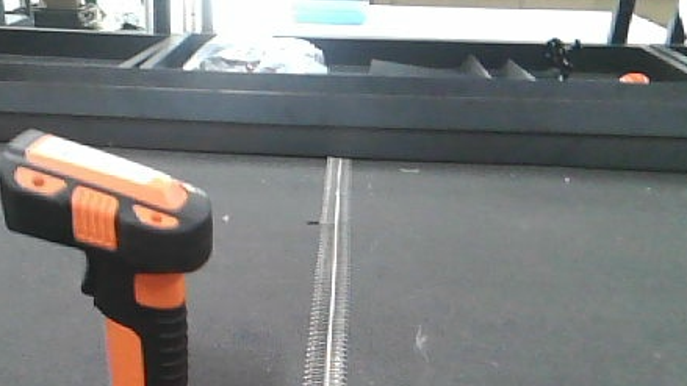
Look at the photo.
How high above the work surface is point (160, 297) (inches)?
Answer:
Its height is 4.3 inches.
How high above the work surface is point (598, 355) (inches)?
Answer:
It's 0.0 inches up.
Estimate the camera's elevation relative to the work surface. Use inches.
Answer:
The camera is at 11.9 inches.
